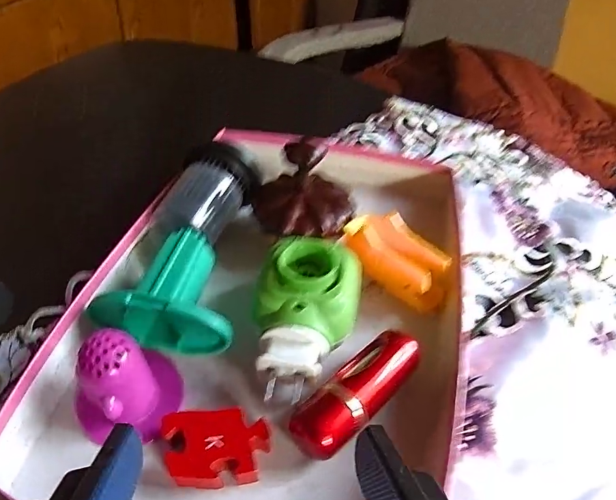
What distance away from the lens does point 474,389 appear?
0.199 metres

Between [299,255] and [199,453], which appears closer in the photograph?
[199,453]

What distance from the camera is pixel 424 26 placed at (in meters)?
0.900

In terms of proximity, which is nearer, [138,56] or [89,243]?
[89,243]

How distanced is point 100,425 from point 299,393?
0.095 meters

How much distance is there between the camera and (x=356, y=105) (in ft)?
1.481

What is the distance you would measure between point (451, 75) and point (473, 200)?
1.541ft

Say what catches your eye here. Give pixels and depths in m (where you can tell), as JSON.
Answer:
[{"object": "red cylinder", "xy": [353, 396], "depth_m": 0.166}, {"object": "floral lace cloth", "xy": [592, 335]}, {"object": "grey cylinder", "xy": [207, 195], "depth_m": 0.242}, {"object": "pink-rimmed box", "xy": [65, 326], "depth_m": 0.182}, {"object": "brown lid", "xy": [302, 198], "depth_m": 0.245}, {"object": "orange clip", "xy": [401, 260], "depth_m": 0.226}]

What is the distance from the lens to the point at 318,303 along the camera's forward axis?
18.9cm

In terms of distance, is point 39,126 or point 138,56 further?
point 138,56

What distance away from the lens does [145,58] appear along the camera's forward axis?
0.628 metres

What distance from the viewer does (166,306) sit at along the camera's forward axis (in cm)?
18.1

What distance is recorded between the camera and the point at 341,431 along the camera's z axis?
0.512 ft

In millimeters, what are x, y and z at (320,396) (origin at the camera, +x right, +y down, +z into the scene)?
(6, 61, 167)

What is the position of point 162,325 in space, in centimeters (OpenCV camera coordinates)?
(-7.0, 3.6, 19.0)

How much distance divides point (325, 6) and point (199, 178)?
1.378 m

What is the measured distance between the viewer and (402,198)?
1.025 ft
